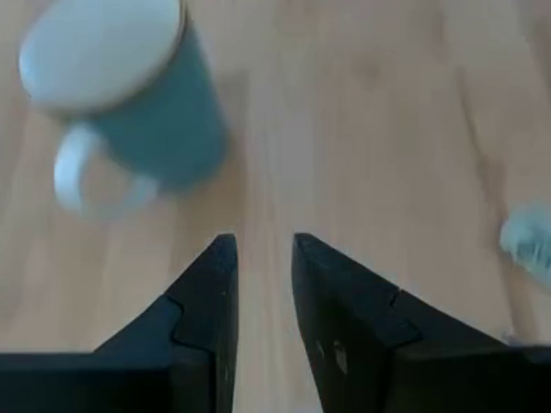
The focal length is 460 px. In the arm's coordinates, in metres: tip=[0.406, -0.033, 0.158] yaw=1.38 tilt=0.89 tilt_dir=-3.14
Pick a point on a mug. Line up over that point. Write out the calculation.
Mug: at (114, 69)
Spot straight below the gripper: (309, 350)
Offset right in the picture ≈ -0.073 m
Offset up in the picture ≈ 0.112 m
Picture right, in the arm's axes = (cos(yaw), sin(yaw)) = (cos(1.38), sin(1.38)) = (0.190, 0.982)
Picture up, in the arm's axes = (-sin(yaw), cos(yaw)) = (-0.982, 0.190)
Move = offset right * picture right + offset up * picture up = -0.073 * (0.190, 0.982) + 0.112 * (-0.982, 0.190) = (-0.124, -0.050) m
Target = tip + move = (0.406, -0.033) + (-0.124, -0.050) = (0.282, -0.083) m
Length of the move = sqrt((-0.124)^2 + (-0.050)^2) = 0.134 m
Lined up to begin with (within 0.02 m)? 0.134 >= 0.02, so no
